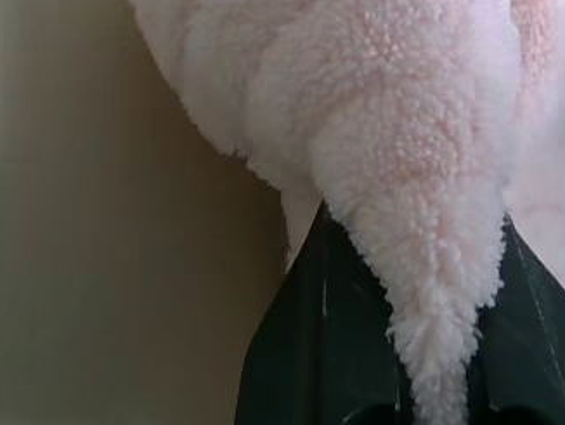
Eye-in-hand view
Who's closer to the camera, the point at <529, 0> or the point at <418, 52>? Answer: point at <418, 52>
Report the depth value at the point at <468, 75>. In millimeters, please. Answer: 67
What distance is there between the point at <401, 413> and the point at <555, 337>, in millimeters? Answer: 16
